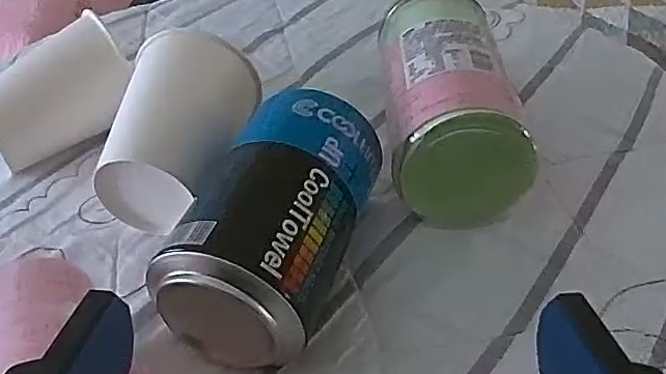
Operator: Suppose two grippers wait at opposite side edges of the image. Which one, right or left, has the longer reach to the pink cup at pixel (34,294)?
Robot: right
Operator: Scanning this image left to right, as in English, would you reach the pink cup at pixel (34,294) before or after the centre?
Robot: before
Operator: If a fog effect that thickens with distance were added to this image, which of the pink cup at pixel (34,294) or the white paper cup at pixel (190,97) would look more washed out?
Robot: the white paper cup
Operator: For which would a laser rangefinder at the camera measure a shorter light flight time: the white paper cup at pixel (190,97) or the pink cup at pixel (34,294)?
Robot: the pink cup
